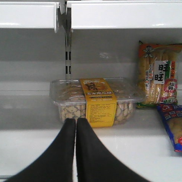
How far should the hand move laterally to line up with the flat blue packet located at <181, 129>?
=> Roughly 24.0 cm right.
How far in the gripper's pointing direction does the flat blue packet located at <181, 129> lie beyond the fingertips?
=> Around 25.9 cm to go.
